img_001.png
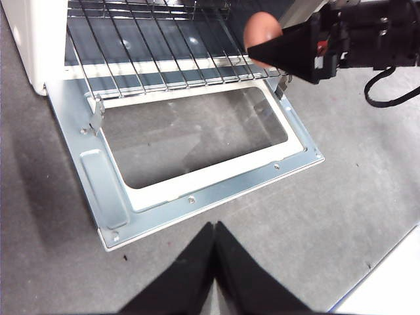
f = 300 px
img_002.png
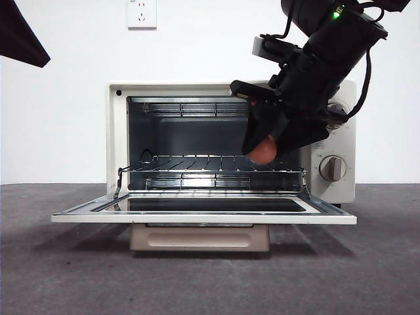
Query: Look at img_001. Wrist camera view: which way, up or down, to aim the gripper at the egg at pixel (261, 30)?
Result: That's a move up.
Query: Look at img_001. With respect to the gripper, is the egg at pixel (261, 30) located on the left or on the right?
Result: Right, as far as I can tell.
